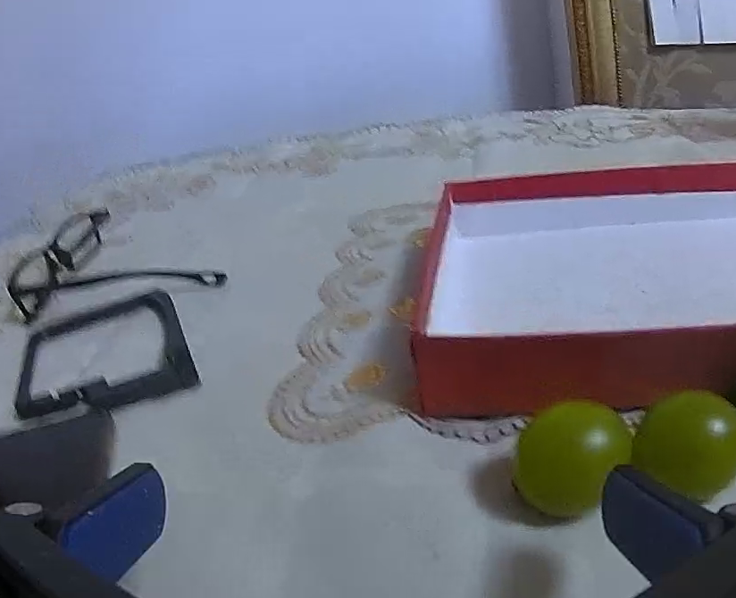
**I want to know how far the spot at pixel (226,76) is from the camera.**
99.3 cm

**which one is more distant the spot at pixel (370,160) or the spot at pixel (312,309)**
The spot at pixel (370,160)

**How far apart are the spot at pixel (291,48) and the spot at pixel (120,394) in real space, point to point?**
82.2 cm

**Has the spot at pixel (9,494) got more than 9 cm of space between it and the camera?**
Yep

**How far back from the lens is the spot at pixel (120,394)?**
27.9 cm

